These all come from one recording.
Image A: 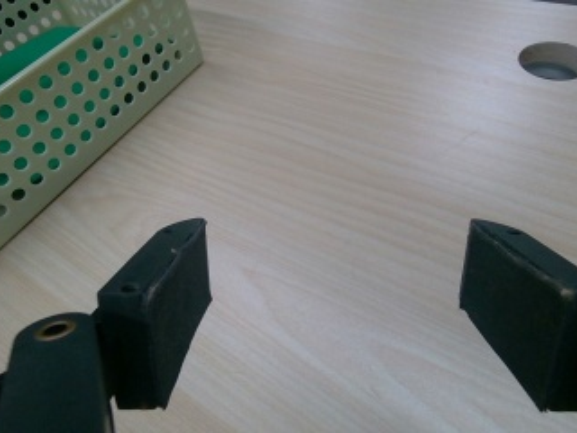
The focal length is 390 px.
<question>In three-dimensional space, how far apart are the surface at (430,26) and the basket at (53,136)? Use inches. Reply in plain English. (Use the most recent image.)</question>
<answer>My estimate is 12.5 inches.</answer>
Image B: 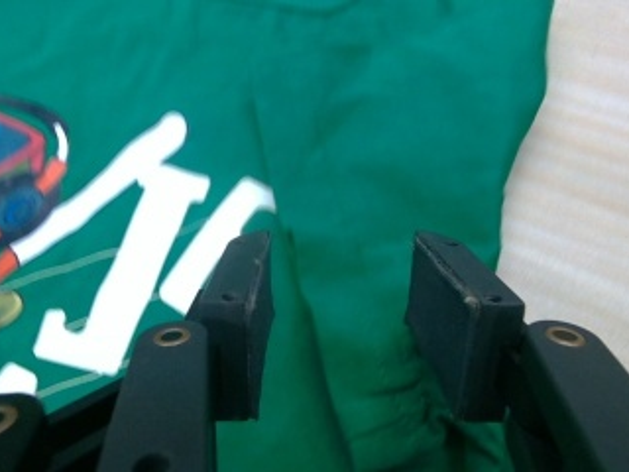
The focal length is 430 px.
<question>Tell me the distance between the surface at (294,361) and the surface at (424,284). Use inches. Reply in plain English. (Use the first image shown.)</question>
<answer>Best guess: 3.1 inches.</answer>
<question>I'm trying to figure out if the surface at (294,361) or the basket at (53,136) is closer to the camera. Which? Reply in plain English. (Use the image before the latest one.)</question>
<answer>The surface at (294,361) is closest.</answer>
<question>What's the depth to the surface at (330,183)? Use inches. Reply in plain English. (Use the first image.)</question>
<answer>About 10.0 inches from the camera.</answer>
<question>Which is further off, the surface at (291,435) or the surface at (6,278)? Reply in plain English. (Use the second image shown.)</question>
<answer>The surface at (6,278), by depth.</answer>
